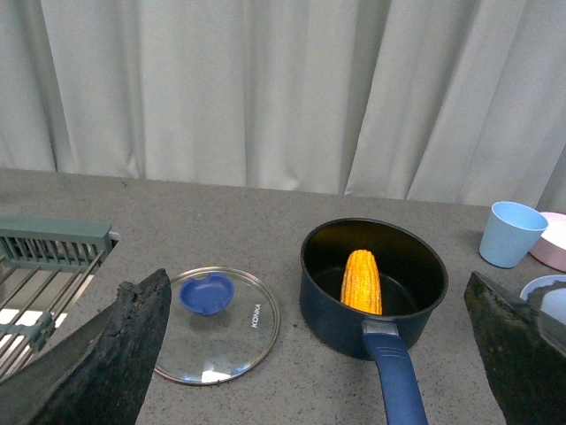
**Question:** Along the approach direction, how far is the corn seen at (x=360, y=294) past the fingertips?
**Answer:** 22.3cm.

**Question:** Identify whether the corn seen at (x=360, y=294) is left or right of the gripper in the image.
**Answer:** Right.

